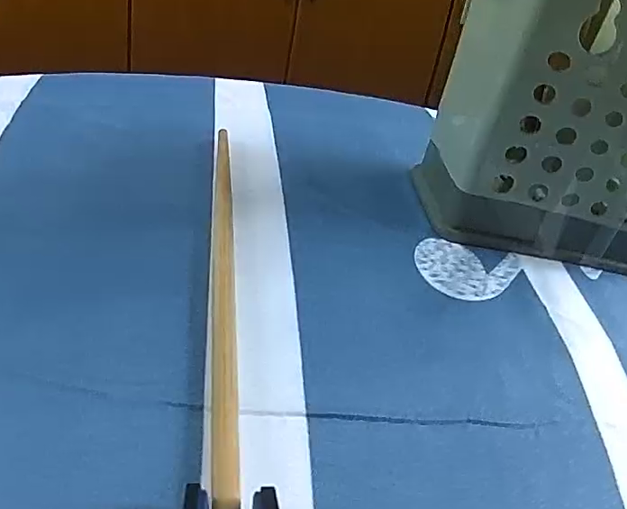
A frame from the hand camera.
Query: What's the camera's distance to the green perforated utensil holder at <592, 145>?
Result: Around 20.6 cm.
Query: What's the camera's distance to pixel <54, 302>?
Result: Around 15.9 cm.
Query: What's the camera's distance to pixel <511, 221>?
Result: Around 23.1 cm.
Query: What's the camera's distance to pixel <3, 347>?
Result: Around 14.1 cm.
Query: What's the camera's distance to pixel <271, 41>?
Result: Around 126.7 cm.
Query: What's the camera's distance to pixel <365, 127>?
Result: Around 29.9 cm.
